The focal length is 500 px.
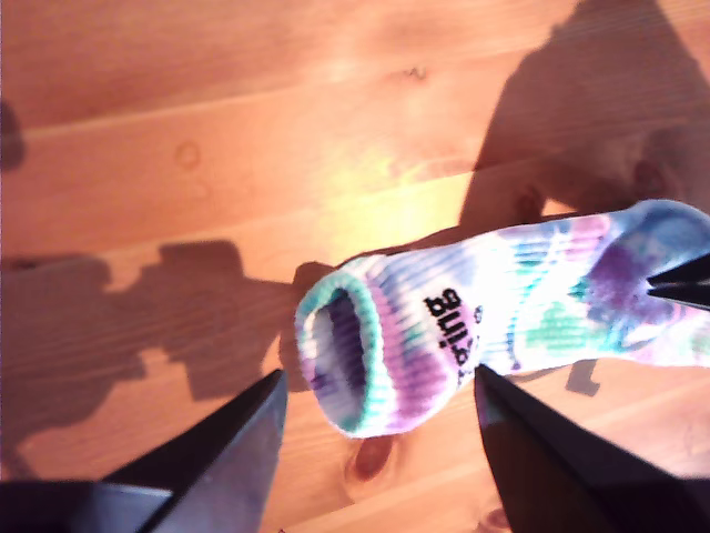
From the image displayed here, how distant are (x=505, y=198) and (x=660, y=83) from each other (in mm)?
96

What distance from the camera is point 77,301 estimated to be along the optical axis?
0.626 ft

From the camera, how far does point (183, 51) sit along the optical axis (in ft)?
0.609

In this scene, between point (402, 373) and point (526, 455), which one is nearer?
point (526, 455)

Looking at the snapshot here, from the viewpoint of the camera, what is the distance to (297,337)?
19.7 cm

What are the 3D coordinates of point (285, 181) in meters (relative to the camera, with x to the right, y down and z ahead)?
(-0.033, -0.038, 0.203)

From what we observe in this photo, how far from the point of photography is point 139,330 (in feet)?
0.651

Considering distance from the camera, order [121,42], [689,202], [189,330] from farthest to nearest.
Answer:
[689,202], [189,330], [121,42]

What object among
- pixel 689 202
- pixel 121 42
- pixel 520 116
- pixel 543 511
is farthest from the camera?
pixel 689 202

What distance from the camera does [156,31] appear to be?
0.182 meters

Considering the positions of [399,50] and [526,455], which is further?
[399,50]

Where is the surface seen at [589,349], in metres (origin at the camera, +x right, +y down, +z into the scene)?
(0.109, 0.036, 0.246)

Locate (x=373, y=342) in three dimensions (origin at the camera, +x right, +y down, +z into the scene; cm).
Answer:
(0.2, 2.4, 17.8)

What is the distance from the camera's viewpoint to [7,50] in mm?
171

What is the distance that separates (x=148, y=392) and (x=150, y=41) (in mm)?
134

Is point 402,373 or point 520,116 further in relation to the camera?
point 520,116

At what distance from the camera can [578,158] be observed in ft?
0.779

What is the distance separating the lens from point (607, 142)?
0.240 metres

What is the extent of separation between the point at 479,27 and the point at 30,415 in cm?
23.9

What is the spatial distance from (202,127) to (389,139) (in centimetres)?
7.5

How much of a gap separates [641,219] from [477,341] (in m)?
0.108

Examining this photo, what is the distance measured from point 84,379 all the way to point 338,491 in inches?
4.72

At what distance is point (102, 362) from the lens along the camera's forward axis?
19.7cm
